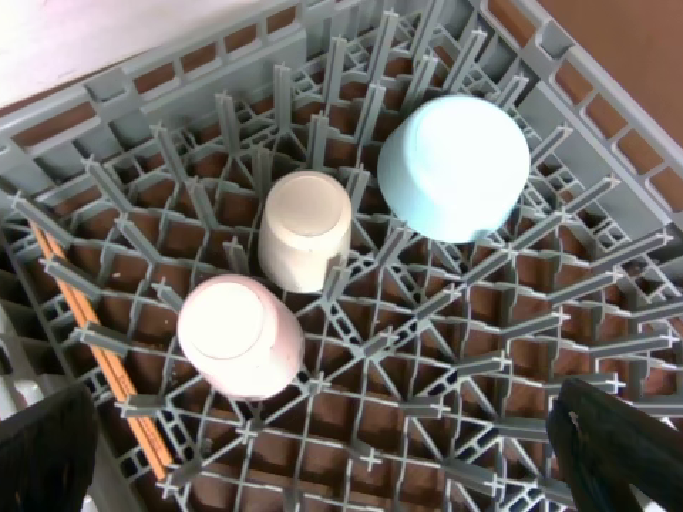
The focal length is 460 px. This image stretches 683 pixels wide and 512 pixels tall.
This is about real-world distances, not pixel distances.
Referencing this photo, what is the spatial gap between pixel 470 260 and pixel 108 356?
30.1cm

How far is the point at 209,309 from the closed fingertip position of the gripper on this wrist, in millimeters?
172

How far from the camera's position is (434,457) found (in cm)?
36.0

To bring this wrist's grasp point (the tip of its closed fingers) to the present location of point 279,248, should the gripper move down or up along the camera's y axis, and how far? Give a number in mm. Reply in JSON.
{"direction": "up", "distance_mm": 40}

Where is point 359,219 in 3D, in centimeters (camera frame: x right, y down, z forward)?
(1.5, -3.1, 40.3)

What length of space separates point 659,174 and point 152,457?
17.72 inches

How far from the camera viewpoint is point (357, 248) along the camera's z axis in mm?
398

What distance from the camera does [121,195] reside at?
360 millimetres

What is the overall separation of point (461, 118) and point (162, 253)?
0.863 feet

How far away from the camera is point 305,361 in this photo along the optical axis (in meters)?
0.36

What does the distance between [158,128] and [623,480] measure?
33.0cm

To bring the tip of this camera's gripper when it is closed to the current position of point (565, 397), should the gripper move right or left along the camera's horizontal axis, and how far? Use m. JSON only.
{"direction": "right", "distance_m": 0.050}

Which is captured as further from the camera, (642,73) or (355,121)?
(642,73)

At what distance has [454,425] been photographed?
0.37 meters

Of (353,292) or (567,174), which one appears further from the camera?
(567,174)

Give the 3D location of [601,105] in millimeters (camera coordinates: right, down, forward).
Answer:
(217, -126, 396)

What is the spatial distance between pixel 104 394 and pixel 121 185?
0.17m

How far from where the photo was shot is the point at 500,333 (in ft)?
1.26

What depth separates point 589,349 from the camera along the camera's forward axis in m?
0.39

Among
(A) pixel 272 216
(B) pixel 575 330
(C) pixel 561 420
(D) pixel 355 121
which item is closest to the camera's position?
(C) pixel 561 420

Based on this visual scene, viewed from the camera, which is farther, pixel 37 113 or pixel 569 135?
pixel 569 135

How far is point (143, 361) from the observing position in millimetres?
354

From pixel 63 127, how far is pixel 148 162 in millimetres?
72

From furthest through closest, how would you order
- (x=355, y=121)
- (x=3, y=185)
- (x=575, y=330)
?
(x=355, y=121), (x=575, y=330), (x=3, y=185)

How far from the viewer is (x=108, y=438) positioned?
13.11 inches

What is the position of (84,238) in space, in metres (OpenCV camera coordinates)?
(-0.220, -0.015, 0.381)

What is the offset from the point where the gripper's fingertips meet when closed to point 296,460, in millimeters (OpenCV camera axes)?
(-29, 121, 254)
